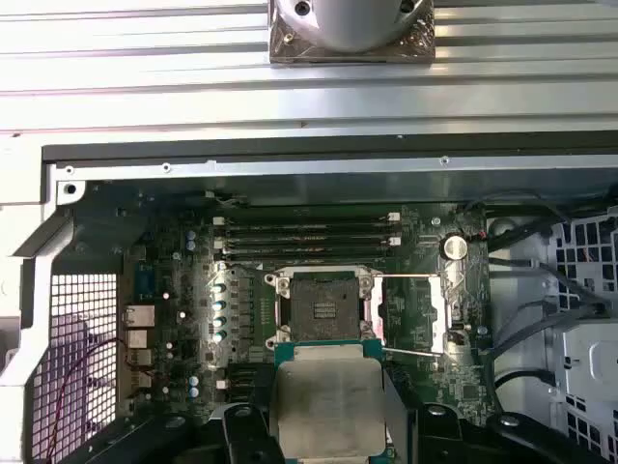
The segment joining the cpu cover at (411, 310) and pixel (554, 151) has a length of 179 mm.
The range from the camera to the green board at (194, 290) is 333 mm.
From the camera's viewpoint, the farther of pixel (553, 42) and pixel (45, 423) is pixel (553, 42).
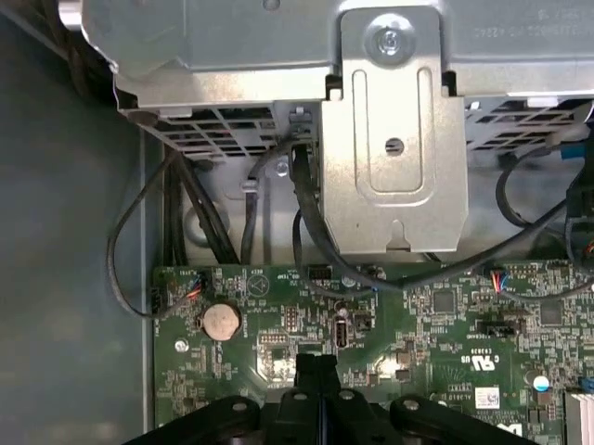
The segment joining the coin cell battery at (222, 320) and pixel (316, 200) has a length of 99 mm.
The range from the camera to the coin cell battery at (222, 320) is 200 mm.
From the camera's viewpoint, the farther of pixel (90, 91) and pixel (501, 370) is pixel (501, 370).
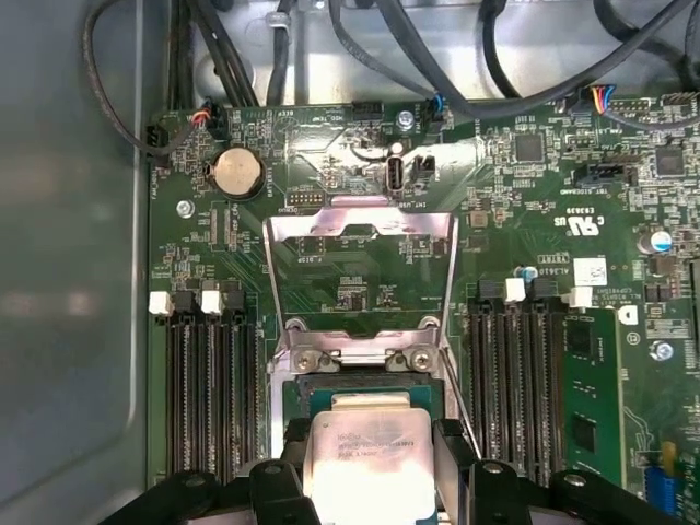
The segment joining the green board at (219, 251) and pixel (661, 219) has a length of 184 mm.
The range from the camera to pixel (494, 188) is 181 mm.
